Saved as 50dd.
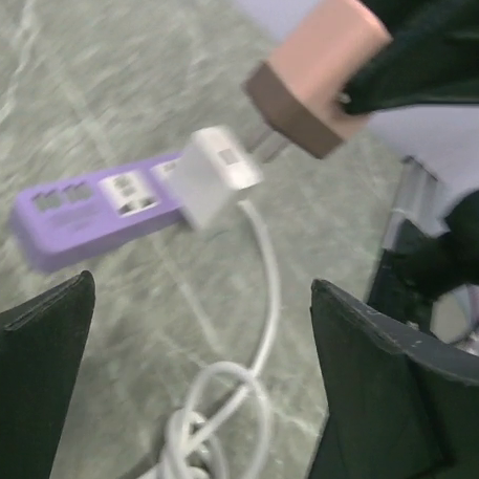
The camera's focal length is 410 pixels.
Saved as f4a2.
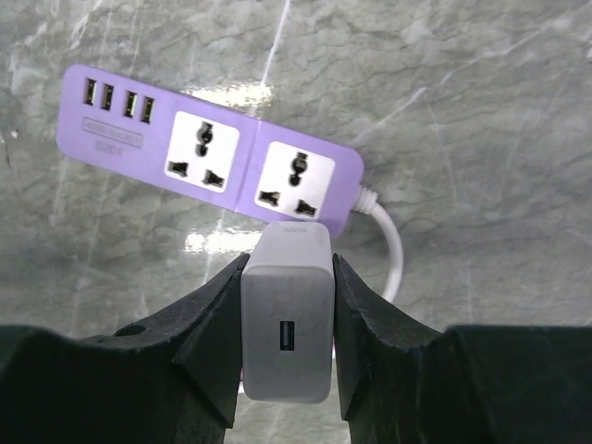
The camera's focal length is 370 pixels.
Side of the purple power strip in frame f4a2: left.
